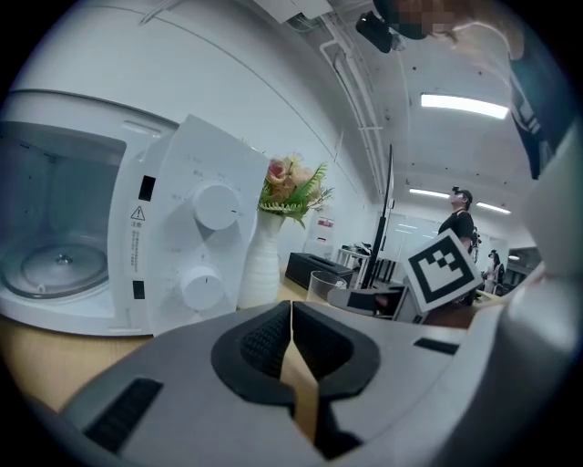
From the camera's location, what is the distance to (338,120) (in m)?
1.914

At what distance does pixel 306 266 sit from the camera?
0.452 metres

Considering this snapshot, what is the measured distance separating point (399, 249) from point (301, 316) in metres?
4.769

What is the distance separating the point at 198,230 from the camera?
107mm

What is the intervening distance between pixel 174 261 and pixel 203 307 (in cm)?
5.0

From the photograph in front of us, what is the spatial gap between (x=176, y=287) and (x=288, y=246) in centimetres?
145.9

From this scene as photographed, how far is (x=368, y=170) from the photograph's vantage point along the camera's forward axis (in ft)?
10.514

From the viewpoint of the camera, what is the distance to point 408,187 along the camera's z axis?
11.602ft

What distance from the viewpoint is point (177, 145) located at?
80mm

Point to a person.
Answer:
[460,218]

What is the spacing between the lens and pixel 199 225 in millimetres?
108

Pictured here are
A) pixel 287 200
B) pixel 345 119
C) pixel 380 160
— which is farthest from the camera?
pixel 380 160

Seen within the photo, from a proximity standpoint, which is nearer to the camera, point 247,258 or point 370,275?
point 247,258

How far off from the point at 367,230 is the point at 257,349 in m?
4.762

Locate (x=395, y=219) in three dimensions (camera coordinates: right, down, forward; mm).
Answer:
(3368, -451, 3750)

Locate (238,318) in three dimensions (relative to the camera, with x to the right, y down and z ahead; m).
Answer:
(-0.032, 0.053, 0.075)

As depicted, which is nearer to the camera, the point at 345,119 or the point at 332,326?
the point at 332,326

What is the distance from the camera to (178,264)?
0.324 feet
